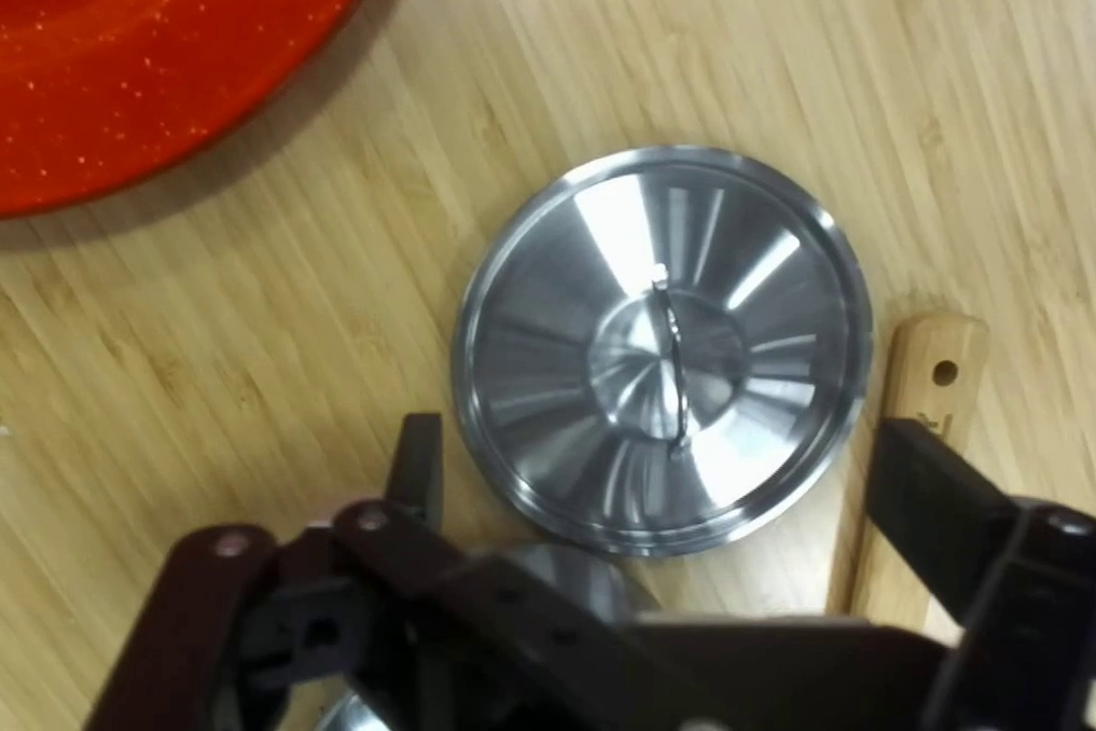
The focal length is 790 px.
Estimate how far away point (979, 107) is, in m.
0.221
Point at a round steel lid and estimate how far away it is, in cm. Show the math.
Position in the image: (527, 354)
Edges: (453, 351), (871, 351)
Span in pixels = 871 - 453 = 418 px
Actual span ≈ 12.2 cm
Distance from the camera = focal length × actual span / span in pixels = 790 × 12.2 / 418 = 23.1 cm
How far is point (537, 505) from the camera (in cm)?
23.7
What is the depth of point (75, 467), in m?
0.234
